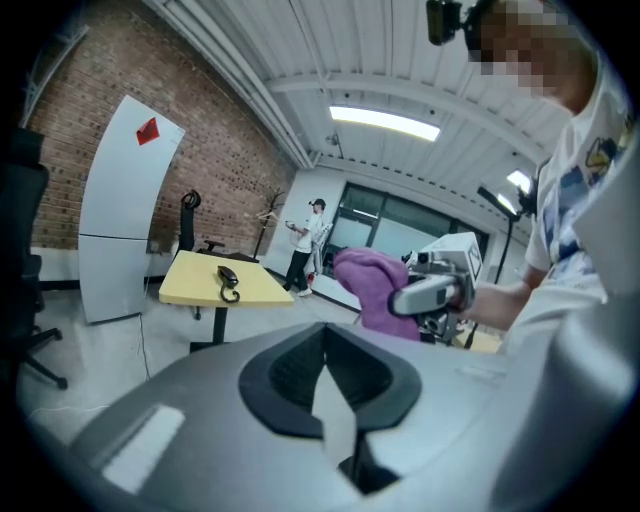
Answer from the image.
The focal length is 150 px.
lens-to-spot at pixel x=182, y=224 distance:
94 centimeters
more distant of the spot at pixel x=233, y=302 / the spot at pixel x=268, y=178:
the spot at pixel x=268, y=178
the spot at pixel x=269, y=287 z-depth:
81 centimeters
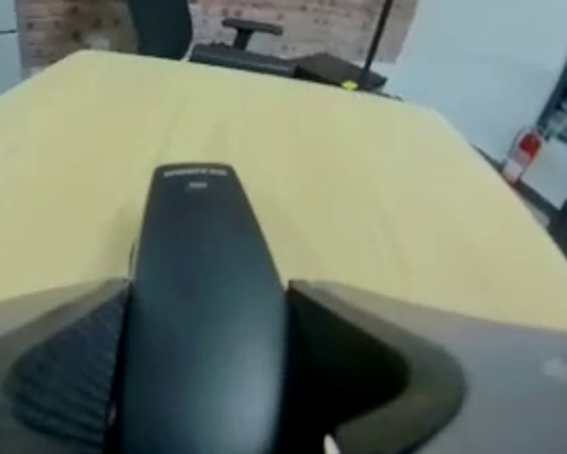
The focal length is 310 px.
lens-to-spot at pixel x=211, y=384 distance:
8 centimeters
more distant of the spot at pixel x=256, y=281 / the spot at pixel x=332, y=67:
the spot at pixel x=332, y=67
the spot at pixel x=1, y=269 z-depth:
13 centimeters
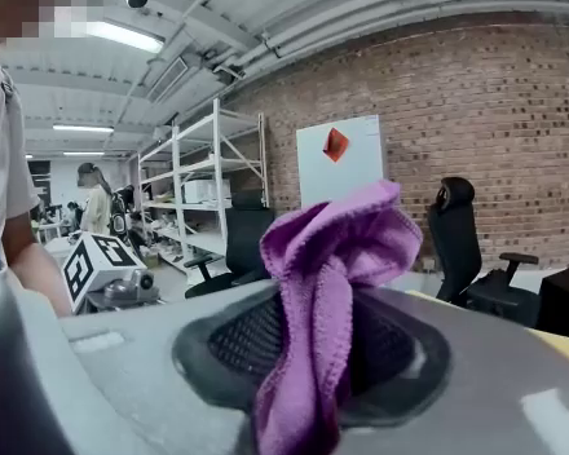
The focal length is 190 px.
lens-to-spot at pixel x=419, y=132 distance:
112 centimeters
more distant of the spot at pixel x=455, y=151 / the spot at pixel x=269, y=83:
the spot at pixel x=269, y=83
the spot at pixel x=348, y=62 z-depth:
128 centimeters
